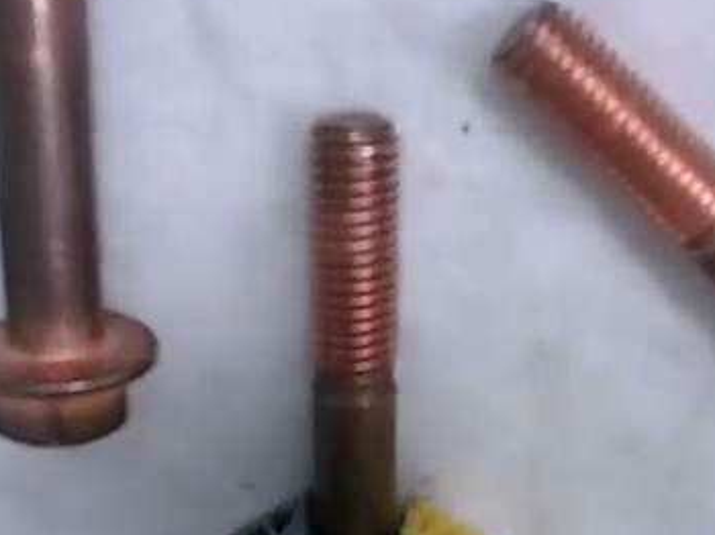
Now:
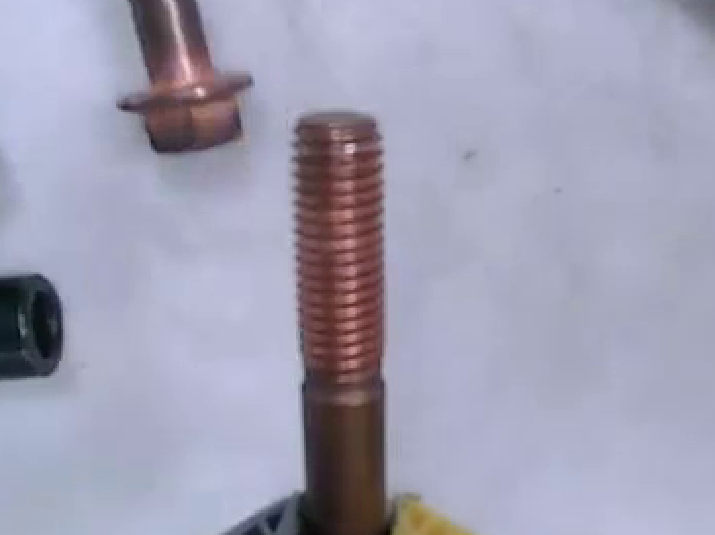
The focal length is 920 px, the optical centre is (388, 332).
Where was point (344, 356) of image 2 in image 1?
moved
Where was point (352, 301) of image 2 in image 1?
moved
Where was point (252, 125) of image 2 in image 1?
[154, 380]
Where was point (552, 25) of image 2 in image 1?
[578, 353]
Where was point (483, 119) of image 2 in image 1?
[461, 435]
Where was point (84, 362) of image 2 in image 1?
out of view
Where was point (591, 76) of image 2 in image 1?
[610, 419]
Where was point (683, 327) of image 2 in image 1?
out of view
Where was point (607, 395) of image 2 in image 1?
out of view
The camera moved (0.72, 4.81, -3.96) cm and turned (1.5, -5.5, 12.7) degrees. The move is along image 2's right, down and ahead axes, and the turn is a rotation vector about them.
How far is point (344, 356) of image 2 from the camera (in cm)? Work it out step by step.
Match in image 1: it moved, so can't triangulate
Depth ≈ 10.4 cm
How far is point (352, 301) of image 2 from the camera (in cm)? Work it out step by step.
Match in image 1: it moved, so can't triangulate
Depth ≈ 10.3 cm
